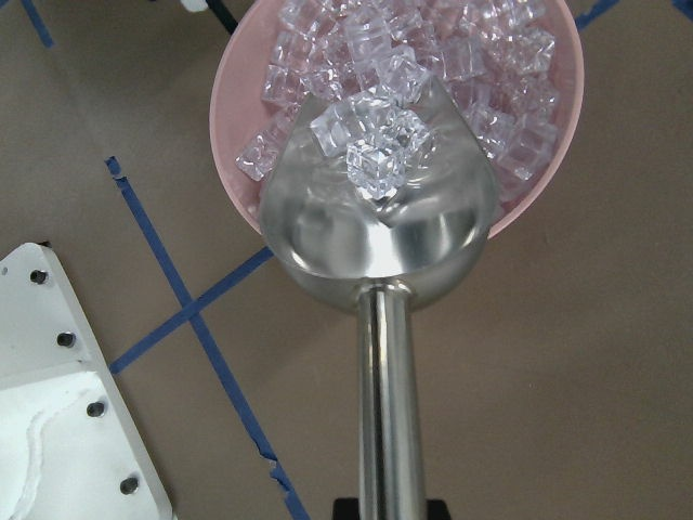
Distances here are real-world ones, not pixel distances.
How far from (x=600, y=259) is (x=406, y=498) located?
254 mm

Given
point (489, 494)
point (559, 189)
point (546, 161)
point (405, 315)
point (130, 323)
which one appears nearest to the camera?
point (405, 315)

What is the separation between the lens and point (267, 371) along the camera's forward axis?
352 mm

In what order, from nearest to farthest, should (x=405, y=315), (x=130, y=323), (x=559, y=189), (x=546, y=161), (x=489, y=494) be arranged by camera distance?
(x=405, y=315)
(x=546, y=161)
(x=489, y=494)
(x=559, y=189)
(x=130, y=323)

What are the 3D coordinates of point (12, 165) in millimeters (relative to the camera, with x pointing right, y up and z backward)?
(-307, 85, -456)

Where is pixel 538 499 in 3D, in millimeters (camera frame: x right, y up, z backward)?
(112, -141, -292)

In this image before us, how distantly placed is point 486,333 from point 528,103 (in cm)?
14.0

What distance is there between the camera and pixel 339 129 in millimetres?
173

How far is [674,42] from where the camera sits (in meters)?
0.32

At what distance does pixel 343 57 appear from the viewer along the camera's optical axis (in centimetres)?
31.2

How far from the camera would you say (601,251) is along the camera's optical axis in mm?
310

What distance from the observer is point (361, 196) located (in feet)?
0.51

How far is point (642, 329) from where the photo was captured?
0.29 metres

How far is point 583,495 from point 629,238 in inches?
6.08

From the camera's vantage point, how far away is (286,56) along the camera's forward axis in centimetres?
31.7

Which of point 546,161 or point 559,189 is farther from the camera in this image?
point 559,189

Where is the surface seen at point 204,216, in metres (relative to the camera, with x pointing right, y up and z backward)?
(-0.112, 0.033, -0.391)

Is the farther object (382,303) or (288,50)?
(288,50)

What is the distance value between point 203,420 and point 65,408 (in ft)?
0.34

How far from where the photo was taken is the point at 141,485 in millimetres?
347

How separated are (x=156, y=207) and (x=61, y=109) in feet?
0.49

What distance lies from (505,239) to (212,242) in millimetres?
214
